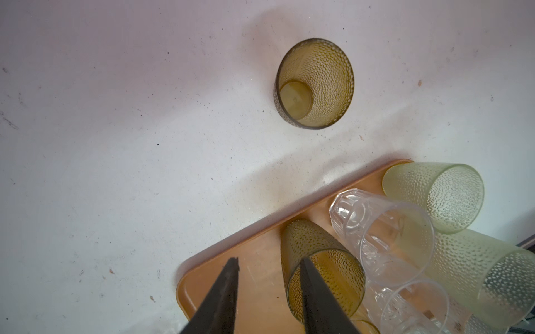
Query: Find the distance between the orange-brown tray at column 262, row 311 and the camera.
A) 43.6 cm B) 68.1 cm C) 17.9 cm D) 28.0 cm
Result: D
Query: Is the olive tumbler at column 311, row 92 to your left, gripper-wise?
A) No B) Yes
Result: A
Query: how much sideways and how much vertical for the gripper to target the orange-brown tray
A) 0.7 cm to the left, 22.2 cm up B) 0.7 cm to the left, 22.2 cm down
Result: B
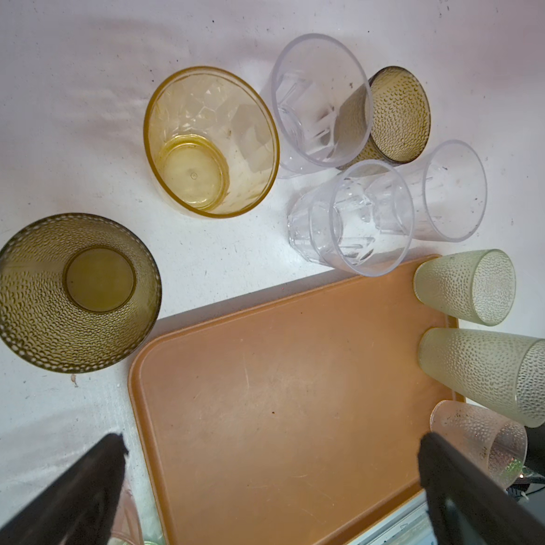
Query: Find the distance between the orange-brown tray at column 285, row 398 and the camera.
A) 31.6 cm B) 21.5 cm C) 46.3 cm D) 67.8 cm
Result: A
Query: Is the orange-brown tray to your left, gripper-wise?
A) No B) Yes
Result: A
